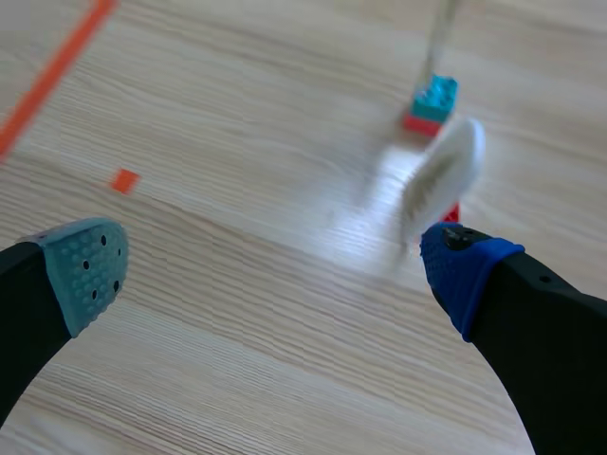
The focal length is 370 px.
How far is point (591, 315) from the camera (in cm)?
6.0
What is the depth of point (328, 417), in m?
0.262
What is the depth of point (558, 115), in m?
0.354
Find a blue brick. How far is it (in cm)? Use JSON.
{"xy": [432, 104], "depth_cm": 30.1}
